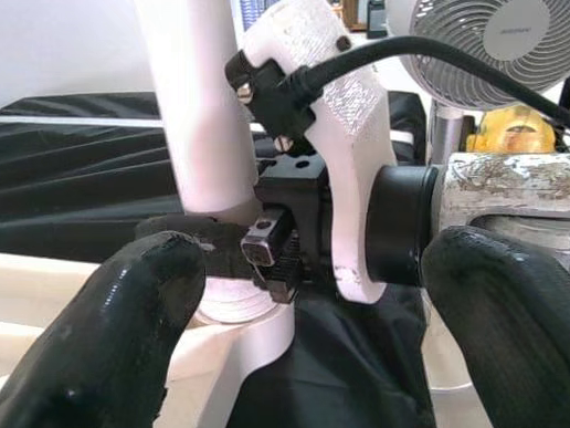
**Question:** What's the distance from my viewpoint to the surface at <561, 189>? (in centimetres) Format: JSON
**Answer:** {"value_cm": 14.1}

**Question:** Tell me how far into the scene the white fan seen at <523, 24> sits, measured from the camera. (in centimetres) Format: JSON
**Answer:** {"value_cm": 50.9}

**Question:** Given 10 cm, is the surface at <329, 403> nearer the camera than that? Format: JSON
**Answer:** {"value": false}

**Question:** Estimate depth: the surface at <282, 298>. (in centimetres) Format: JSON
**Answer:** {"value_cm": 20.3}

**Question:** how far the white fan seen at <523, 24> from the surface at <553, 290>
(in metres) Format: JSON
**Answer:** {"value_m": 0.547}

